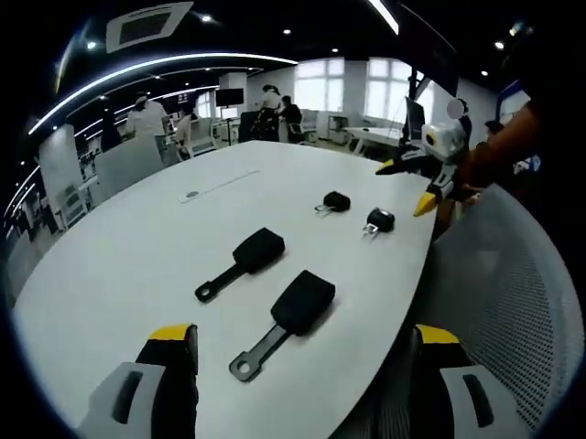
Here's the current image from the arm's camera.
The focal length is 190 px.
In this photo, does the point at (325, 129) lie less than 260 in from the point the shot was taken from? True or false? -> true
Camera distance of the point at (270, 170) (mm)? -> 597
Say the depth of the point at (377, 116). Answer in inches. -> 141.6
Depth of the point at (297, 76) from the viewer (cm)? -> 411.2
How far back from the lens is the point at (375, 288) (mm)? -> 249
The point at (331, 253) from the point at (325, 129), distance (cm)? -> 464.2
